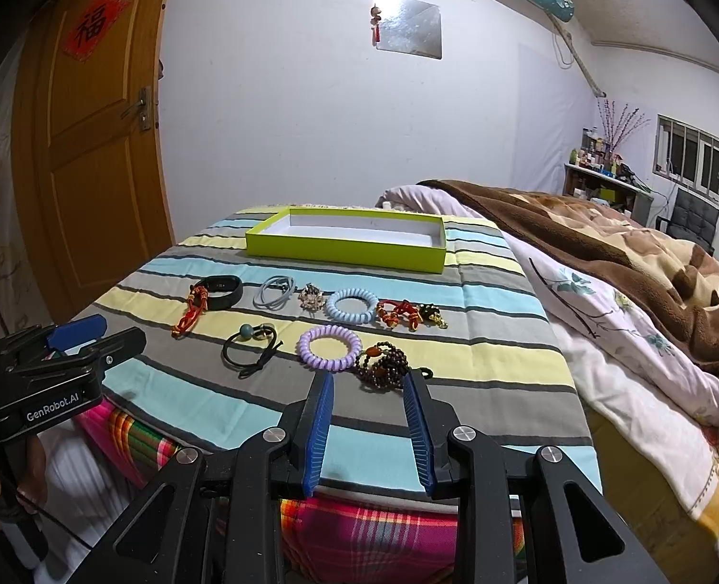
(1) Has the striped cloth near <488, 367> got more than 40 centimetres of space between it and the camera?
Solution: No
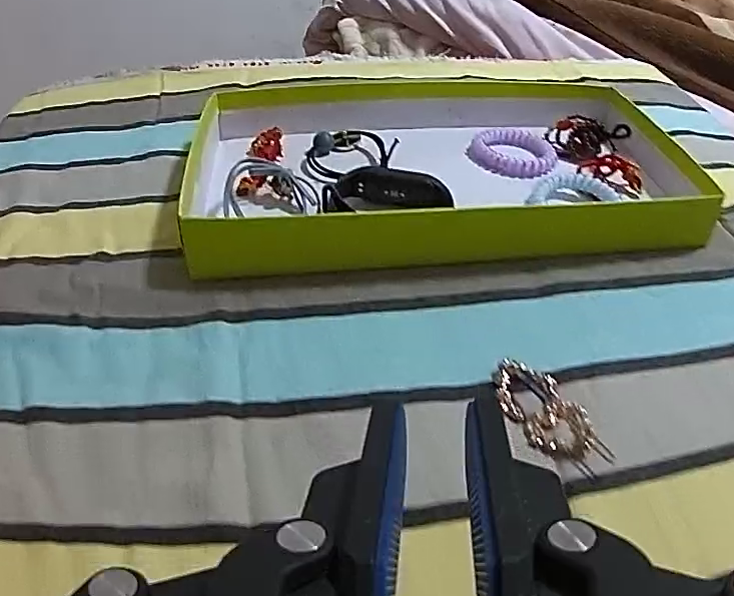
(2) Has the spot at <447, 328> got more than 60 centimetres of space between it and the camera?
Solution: No
